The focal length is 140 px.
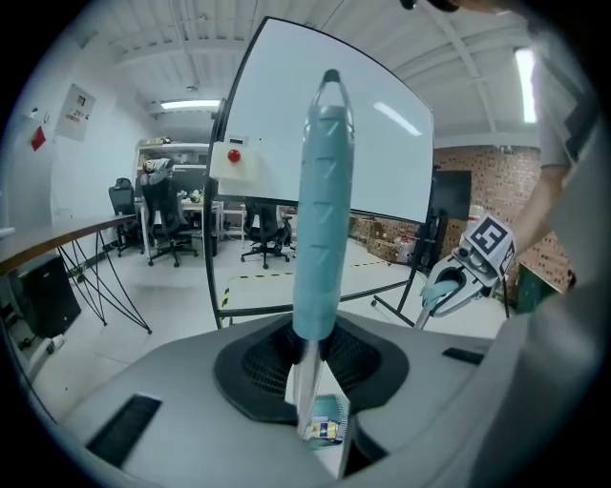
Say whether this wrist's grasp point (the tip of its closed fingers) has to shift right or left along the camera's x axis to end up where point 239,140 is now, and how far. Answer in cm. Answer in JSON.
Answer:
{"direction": "left", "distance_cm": 17.2}

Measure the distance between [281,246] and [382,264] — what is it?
181.5 centimetres

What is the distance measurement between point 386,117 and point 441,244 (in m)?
2.741

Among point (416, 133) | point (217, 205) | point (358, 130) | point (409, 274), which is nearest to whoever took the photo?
point (358, 130)

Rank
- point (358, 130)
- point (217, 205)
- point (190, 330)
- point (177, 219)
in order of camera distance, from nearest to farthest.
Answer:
point (358, 130) → point (190, 330) → point (177, 219) → point (217, 205)

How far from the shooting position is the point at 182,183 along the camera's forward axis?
192.9 centimetres

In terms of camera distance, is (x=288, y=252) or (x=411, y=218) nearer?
(x=411, y=218)

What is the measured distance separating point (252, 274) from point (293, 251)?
1.077 m

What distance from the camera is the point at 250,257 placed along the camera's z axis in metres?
2.046

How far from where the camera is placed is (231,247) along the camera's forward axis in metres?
2.368

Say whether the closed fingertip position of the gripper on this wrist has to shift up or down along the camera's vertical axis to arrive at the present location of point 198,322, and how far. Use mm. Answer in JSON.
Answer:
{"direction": "down", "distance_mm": 526}

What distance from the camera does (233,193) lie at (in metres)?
0.405

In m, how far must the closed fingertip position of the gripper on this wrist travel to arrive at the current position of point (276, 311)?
0.541

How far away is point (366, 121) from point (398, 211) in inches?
18.50

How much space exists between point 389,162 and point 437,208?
6.300 feet

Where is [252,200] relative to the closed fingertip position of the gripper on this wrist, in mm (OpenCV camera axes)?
(-181, -183, 324)

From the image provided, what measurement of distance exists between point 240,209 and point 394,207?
2.930 m

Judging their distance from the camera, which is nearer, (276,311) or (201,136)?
(276,311)

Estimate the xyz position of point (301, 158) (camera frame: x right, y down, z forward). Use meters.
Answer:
(-0.019, -0.279, 0.447)

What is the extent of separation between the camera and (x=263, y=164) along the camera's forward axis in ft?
1.350

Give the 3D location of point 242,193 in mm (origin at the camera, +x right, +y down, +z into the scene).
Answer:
(-199, -151, 415)

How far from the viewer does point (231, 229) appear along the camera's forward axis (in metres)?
2.976

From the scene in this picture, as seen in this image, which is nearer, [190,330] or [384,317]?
[190,330]

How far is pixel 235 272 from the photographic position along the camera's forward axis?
1579mm

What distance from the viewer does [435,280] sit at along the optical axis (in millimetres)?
207

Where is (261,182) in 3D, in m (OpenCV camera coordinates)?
(-0.145, -0.186, 0.427)

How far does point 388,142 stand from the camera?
22.02 inches
